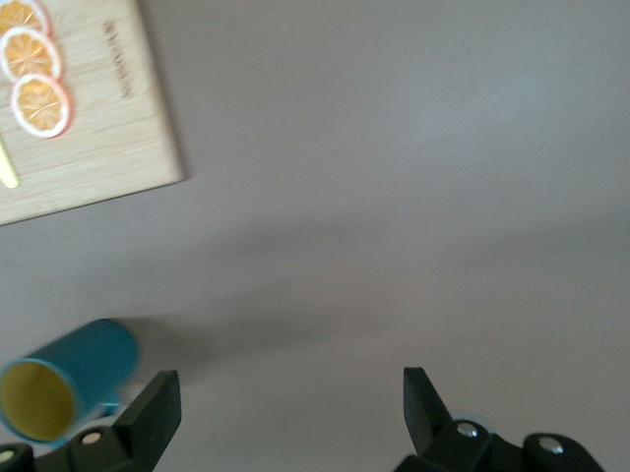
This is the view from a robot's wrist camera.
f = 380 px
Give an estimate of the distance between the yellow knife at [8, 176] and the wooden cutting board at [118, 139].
12.4 cm
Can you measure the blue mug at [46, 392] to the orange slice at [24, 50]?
32.7 cm
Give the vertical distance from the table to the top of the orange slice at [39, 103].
2.3 cm
